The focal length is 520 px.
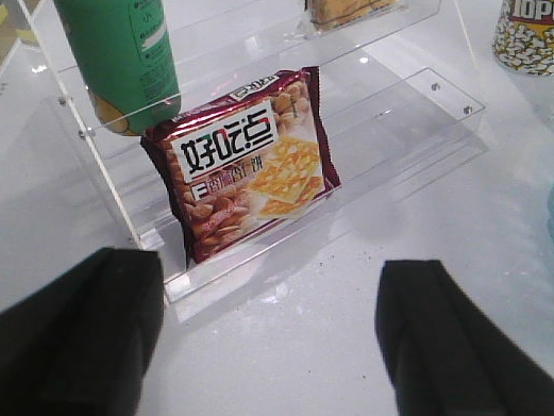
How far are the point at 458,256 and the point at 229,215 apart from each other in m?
0.194

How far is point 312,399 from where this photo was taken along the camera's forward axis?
37.2 centimetres

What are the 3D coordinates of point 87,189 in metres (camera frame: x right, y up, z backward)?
(-0.177, 0.017, -0.490)

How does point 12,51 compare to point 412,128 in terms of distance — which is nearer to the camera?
point 412,128

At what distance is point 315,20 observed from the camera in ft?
1.416

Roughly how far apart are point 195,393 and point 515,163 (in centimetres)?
35.3

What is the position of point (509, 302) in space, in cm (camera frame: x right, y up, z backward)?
(18.0, -7.2, -41.2)

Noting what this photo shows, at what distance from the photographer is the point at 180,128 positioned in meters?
0.355

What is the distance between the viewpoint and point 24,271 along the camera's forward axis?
43.8 cm

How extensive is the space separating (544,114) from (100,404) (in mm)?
564

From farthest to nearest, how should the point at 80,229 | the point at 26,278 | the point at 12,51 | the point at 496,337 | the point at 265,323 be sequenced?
the point at 12,51, the point at 80,229, the point at 26,278, the point at 265,323, the point at 496,337

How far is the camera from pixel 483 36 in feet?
2.041

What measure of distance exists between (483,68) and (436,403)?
581 mm

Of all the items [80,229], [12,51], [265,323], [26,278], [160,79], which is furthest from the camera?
[12,51]

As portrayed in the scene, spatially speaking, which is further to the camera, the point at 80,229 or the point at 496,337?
the point at 80,229

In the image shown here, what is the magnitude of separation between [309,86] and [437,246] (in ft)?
0.568

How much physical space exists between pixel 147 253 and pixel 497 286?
0.371 m

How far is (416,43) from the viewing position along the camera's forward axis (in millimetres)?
619

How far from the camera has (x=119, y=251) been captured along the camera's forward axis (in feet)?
0.376

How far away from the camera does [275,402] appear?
37.1cm

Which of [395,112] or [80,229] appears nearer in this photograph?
[80,229]

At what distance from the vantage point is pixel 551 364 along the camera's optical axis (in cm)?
38.3

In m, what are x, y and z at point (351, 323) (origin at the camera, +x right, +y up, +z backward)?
(0.056, -0.087, -0.403)
